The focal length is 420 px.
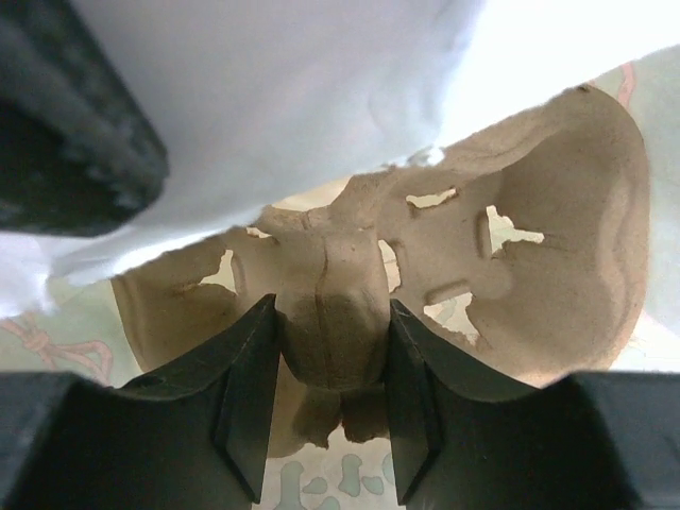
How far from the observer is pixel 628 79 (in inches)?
12.23

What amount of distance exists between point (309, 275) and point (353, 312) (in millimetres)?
17

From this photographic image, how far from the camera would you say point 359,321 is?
12.0 cm

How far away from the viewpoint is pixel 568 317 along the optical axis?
14.5 centimetres

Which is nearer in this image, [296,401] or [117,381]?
[296,401]

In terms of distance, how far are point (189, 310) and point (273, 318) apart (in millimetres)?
57

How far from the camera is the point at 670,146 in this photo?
0.311 m

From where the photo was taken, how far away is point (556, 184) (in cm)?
13.6

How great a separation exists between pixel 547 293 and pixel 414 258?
0.161 feet

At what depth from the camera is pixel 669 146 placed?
1.021 feet

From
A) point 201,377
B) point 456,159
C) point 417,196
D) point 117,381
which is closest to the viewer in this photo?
point 201,377

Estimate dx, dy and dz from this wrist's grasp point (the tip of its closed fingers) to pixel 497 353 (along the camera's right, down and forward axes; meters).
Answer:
(0.062, 0.018, 0.006)

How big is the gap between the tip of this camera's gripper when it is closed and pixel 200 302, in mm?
57

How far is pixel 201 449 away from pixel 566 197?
0.427ft

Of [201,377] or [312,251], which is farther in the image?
[312,251]

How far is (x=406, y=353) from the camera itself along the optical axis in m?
0.095

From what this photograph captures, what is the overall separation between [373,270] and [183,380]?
0.064 metres

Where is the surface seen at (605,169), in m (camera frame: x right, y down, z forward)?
(0.081, -0.025, 0.125)

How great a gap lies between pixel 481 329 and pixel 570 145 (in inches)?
2.88

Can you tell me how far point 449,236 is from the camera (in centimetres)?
15.3

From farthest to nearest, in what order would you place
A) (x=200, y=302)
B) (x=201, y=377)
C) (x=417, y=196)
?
(x=200, y=302), (x=417, y=196), (x=201, y=377)

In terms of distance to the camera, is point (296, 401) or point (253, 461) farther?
point (296, 401)

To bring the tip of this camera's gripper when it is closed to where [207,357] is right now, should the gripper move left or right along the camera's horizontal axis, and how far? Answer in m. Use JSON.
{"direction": "left", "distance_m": 0.025}

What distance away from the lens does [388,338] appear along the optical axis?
0.406 feet

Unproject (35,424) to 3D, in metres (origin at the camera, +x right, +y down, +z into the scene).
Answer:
(-0.023, 0.013, 0.031)

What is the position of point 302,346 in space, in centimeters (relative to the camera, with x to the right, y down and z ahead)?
(-1.1, 2.8, 12.4)

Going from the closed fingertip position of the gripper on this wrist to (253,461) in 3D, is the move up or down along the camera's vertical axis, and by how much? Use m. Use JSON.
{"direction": "down", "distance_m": 0.029}
